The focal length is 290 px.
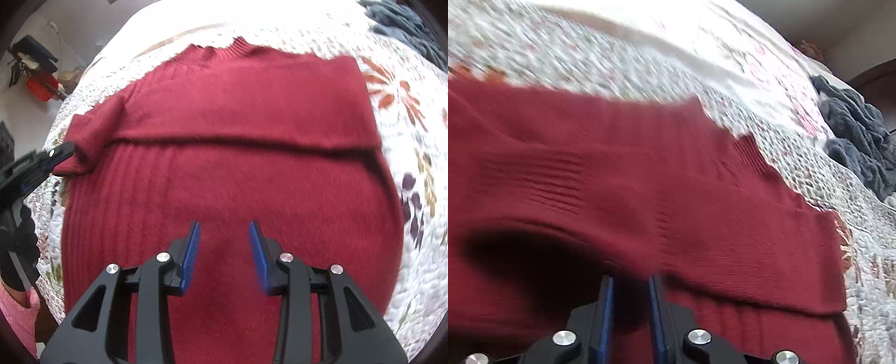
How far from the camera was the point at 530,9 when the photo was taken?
0.970 ft

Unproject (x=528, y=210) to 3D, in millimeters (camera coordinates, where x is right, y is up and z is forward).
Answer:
(-65, -12, 119)

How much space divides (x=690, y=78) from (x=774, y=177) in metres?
0.195

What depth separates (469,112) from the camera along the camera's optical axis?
0.499ft

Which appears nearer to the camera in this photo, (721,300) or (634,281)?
(634,281)

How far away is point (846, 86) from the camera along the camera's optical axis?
1.151m

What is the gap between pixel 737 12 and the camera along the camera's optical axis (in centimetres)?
93.1

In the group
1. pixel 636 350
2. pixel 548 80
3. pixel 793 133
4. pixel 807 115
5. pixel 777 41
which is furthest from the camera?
pixel 777 41

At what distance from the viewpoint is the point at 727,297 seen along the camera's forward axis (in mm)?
220

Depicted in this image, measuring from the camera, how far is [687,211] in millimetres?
241

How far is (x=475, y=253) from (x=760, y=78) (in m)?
0.694

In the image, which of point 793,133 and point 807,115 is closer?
point 793,133

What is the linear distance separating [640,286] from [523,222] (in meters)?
0.059

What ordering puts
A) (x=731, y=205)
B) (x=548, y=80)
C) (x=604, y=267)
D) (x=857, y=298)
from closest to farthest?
(x=604, y=267)
(x=548, y=80)
(x=731, y=205)
(x=857, y=298)

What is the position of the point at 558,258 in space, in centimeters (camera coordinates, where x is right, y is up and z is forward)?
(-5.1, -3.5, 11.9)

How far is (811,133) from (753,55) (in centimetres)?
27.3

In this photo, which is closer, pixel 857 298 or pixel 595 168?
pixel 595 168

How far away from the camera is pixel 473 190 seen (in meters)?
0.126

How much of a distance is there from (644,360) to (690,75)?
0.400 m

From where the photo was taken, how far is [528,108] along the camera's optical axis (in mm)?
205

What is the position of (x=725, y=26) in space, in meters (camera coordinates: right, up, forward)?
(0.171, 0.463, 0.756)

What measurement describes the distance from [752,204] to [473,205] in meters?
0.273

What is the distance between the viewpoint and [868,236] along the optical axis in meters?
0.591
